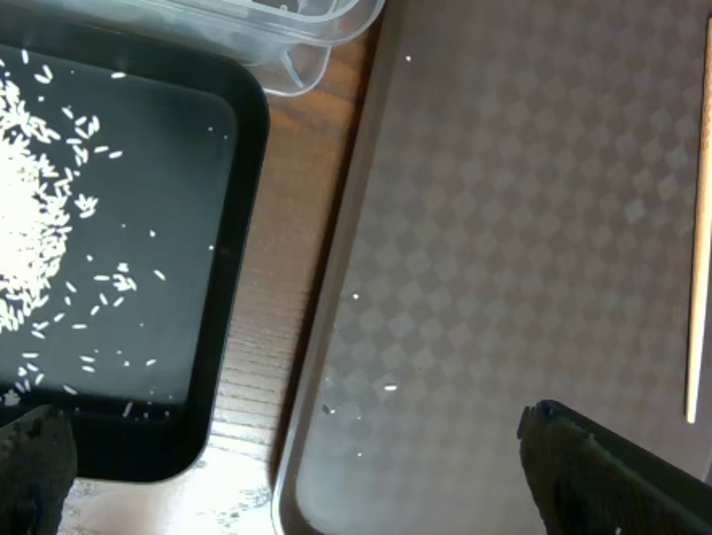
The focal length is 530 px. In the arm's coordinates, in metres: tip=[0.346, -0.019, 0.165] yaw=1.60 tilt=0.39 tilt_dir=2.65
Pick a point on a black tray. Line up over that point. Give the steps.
Black tray: pixel (184, 113)
Where the gripper would land: (224, 274)
Error right in the image ≈ -0.019 m
Error up in the image ≈ 0.078 m
Image right, in the arm's axes = (cos(yaw), sin(yaw)) = (cos(1.60), sin(1.60)) = (-0.029, 1.000)
Image up, in the arm's axes = (-sin(yaw), cos(yaw)) = (-1.000, -0.029)
Move = error right × image right + error up × image up = -0.019 × (-0.029, 1.000) + 0.078 × (-1.000, -0.029) = (-0.077, -0.021) m
Target = tip + move = (0.346, -0.019) + (-0.077, -0.021) = (0.269, -0.040) m
Length of the move = √((-0.077)² + (-0.021)²) = 0.080 m
Lined up before moving (within 0.02 m)? 0.080 ≥ 0.02, so no
